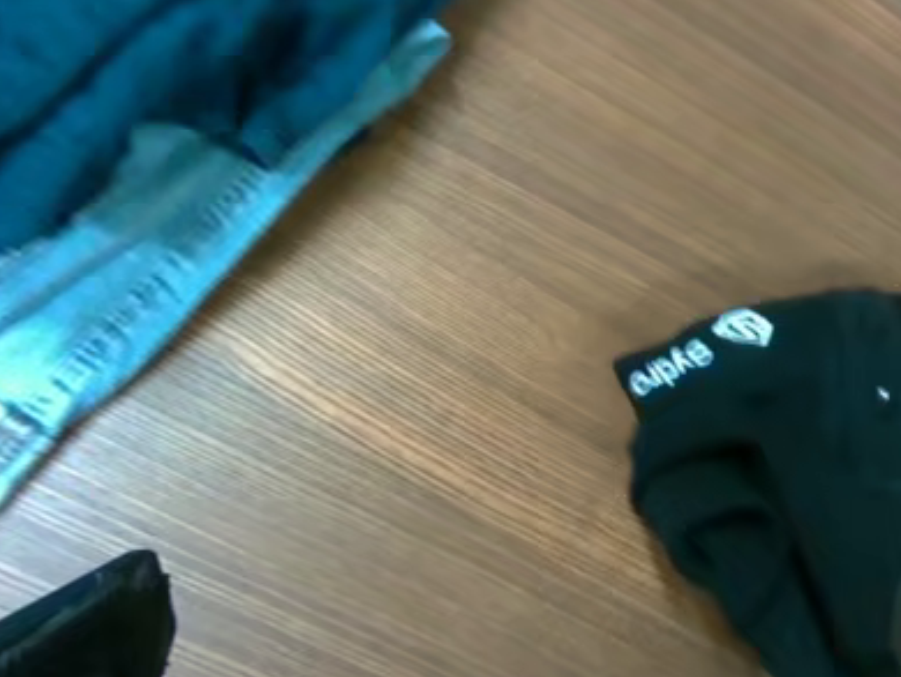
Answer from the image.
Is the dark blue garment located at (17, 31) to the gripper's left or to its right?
Easy: left.

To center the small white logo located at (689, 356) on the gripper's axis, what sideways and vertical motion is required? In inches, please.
The sideways and vertical offset from the gripper's axis to the small white logo located at (689, 356) is 2.6 inches to the right and 3.4 inches down.

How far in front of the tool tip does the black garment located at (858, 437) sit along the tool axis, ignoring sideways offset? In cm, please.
Still 20.9 centimeters.

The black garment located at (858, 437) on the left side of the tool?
no

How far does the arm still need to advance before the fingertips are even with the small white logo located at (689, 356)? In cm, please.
About 22.3 centimeters along the axis.

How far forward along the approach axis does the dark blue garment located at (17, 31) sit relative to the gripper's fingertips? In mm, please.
150 millimeters from the fingertips.

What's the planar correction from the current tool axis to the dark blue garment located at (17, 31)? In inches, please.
It's 5.7 inches to the left and 2.2 inches up.

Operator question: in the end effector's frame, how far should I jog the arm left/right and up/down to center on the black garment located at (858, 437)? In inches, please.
To line the gripper up with the black garment located at (858, 437) in its own frame, it should move 5.6 inches to the right and 4.8 inches down.

